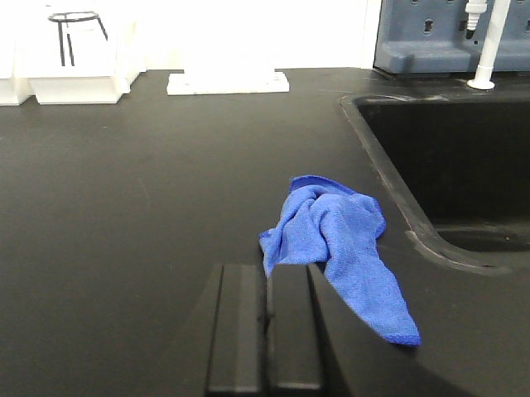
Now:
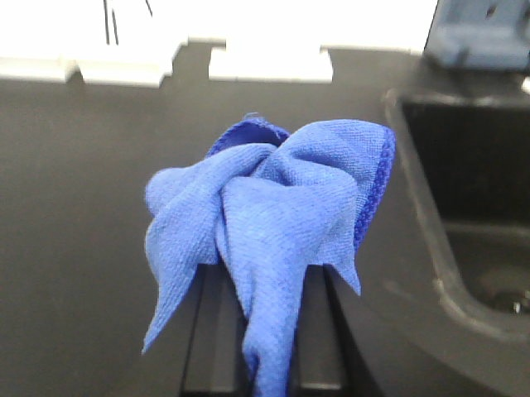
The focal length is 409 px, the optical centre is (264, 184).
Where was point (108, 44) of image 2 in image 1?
[63, 66]
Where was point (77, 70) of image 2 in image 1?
[31, 94]
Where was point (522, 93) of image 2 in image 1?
[468, 90]
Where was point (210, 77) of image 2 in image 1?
[169, 94]
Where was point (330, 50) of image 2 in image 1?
[284, 70]
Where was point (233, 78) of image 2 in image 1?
[192, 94]
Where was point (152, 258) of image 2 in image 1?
moved
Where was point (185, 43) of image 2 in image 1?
[144, 71]
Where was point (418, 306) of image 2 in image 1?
[394, 254]
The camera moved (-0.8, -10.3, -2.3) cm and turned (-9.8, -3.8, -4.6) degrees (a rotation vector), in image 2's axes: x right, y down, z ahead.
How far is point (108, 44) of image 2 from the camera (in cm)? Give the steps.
Same point in image 1: (63, 66)
Lens distortion: small
With the camera's turn undone = (63, 66) rotated by (9.8, 3.8, 4.6) degrees = (96, -25)
Parallax in y = -25 - 44 = -69 px
Pixels from centre = -25 - 184 = -209 px
Depth = (focal length * move down - pixels from centre * move ahead) / parallax = (409 * (-10.3) - (-209) * (-2.3)) / (-69) = (-4212.7 - 480.7) / (-69) = -4693.4 / (-69) = 68.0 cm
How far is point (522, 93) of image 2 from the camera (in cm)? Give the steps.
Same point in image 1: (468, 90)
Lens distortion: small
With the camera's turn undone = (468, 90) rotated by (9.8, 3.8, 4.6) degrees = (526, 27)
Parallax in y = 27 - 93 = -66 px
Pixels from centre = 27 - 184 = -157 px
Depth = (focal length * move down - pixels from centre * move ahead) / parallax = (409 * (-10.3) - (-157) * (-2.3)) / (-66) = (-4212.7 - 361.1) / (-66) = -4573.8 / (-66) = 69.3 cm
